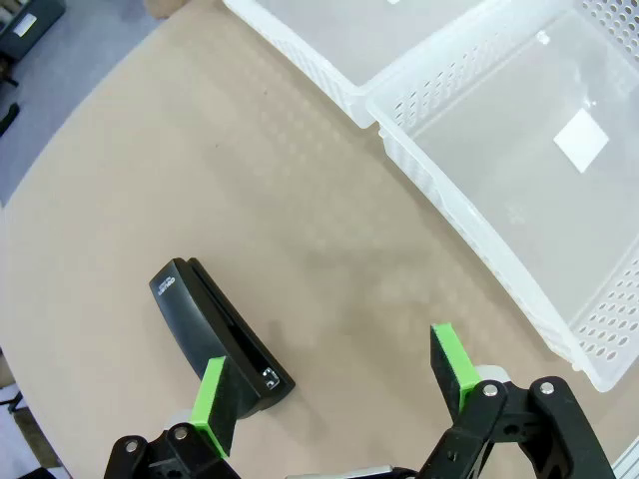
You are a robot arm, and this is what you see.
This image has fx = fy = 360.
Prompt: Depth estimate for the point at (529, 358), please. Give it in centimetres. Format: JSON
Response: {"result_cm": 22.8}

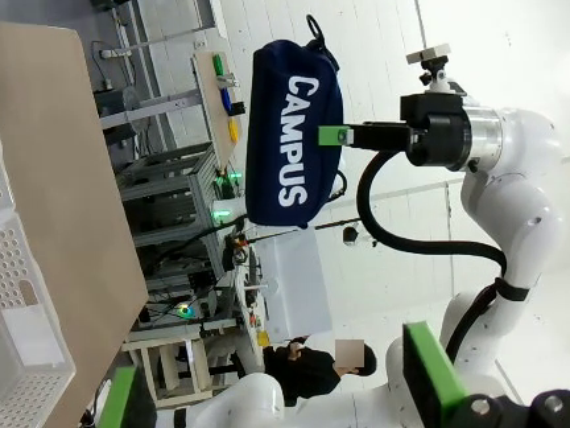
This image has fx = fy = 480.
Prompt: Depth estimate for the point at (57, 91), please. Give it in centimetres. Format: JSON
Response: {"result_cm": 68.9}

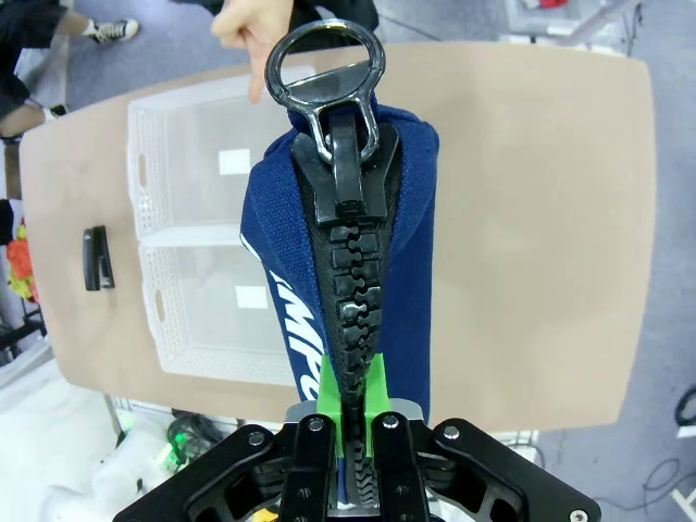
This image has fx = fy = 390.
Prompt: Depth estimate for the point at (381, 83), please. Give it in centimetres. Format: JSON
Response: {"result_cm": 48.9}

